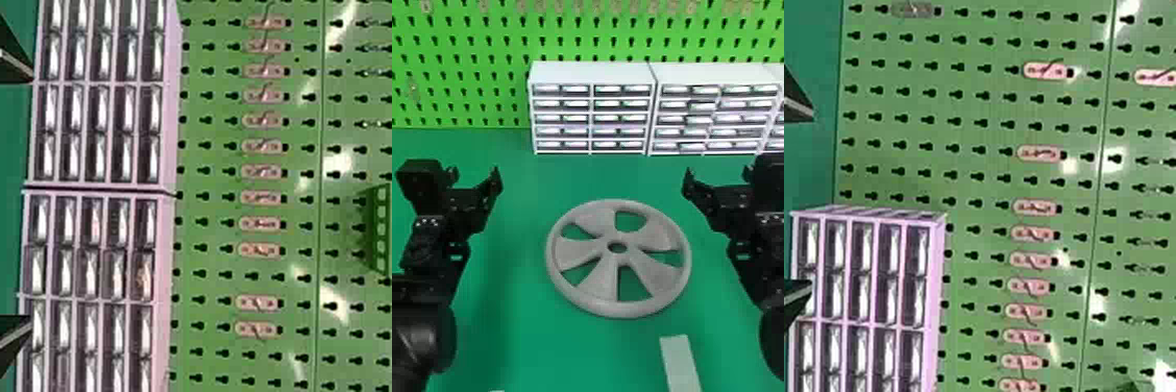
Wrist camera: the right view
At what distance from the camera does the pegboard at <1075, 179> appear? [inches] The distance between the lens and the pegboard at <1075, 179> is 26.1 inches.
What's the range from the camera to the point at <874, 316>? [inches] In camera coordinates, the point at <874, 316> has a depth of 20.7 inches.
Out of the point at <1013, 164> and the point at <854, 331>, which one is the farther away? When the point at <1013, 164> and the point at <854, 331> are compared by camera distance, the farther is the point at <1013, 164>.
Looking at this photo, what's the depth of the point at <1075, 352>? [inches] Seen from the camera, the point at <1075, 352> lies at a depth of 26.9 inches.
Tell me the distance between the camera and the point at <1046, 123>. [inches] From the viewpoint of this photo, the point at <1046, 123> is 25.9 inches away.
